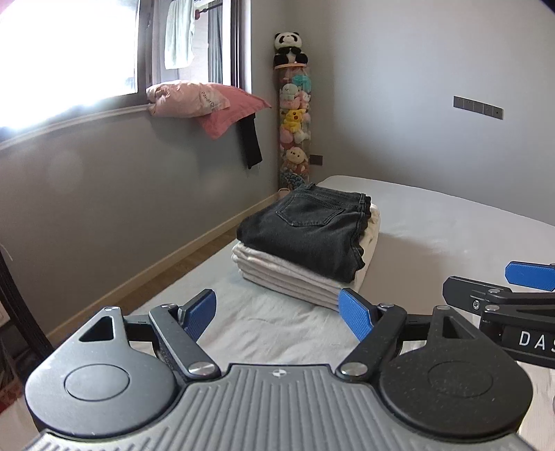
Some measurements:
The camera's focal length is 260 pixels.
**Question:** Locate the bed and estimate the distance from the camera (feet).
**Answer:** x=451, y=225, 2.6ft

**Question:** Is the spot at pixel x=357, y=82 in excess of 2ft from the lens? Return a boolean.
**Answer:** True

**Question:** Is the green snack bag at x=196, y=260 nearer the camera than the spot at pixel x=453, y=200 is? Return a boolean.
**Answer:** I don't see the green snack bag anywhere in the frame.

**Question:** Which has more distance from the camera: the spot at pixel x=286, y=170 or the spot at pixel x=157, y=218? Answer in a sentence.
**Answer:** The spot at pixel x=286, y=170 is the more distant one.

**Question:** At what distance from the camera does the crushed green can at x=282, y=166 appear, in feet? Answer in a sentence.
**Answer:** This photo doesn't show any crushed green can.

